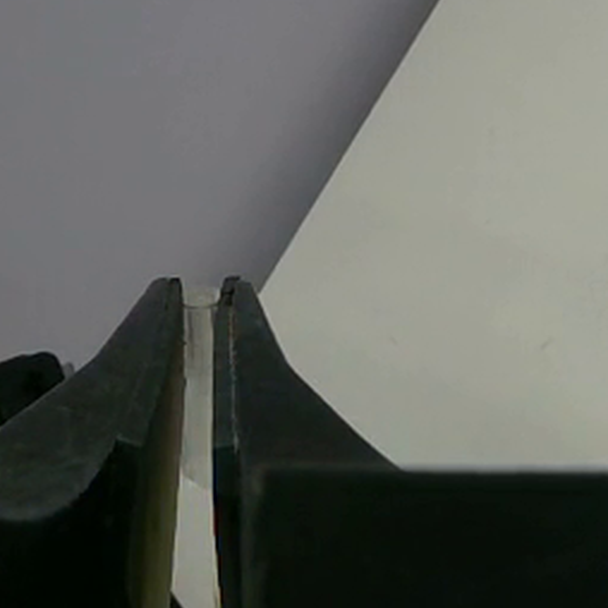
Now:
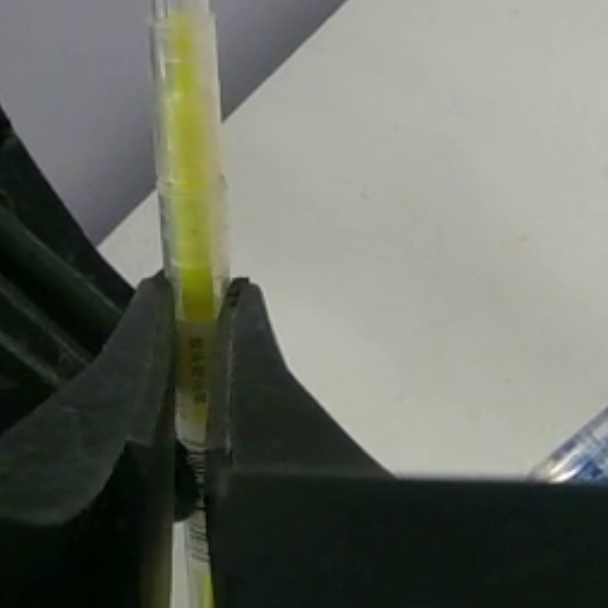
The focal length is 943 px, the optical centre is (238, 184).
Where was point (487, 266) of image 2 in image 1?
[516, 381]
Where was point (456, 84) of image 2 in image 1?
[451, 213]
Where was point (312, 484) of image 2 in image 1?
on the gripper
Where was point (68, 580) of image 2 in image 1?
on the gripper
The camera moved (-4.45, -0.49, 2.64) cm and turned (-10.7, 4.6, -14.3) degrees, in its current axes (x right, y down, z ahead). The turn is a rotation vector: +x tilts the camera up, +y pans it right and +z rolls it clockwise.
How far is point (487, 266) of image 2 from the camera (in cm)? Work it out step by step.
Same point in image 1: (516, 381)
Lens distortion: small
Corrected for the turn = (516, 381) rotated by (10.7, -4.6, 14.3) degrees = (397, 252)
Parallax in x = 397 − 487 = -90 px
Pixels from centre = 397 − 238 = 159 px
Depth = (focal length × move right − pixels from centre × move ahead) / parallax = (943 × (-4.45) − 159 × 2.64) / (-90) = (-4196.35 − 419.76) / (-90) = -4616.11 / (-90) = 51.3 cm
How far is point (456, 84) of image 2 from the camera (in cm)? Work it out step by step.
Same point in image 1: (451, 213)
Lens distortion: small
Corrected for the turn = (451, 213) rotated by (10.7, -4.6, 14.3) degrees = (383, 81)
Parallax in x = 383 − 456 = -73 px
Pixels from centre = 383 − 238 = 145 px
Depth = (focal length × move right − pixels from centre × move ahead) / parallax = (943 × (-4.45) − 145 × 2.64) / (-73) = (-4196.35 − 382.8) / (-73) = -4579.15 / (-73) = 62.7 cm
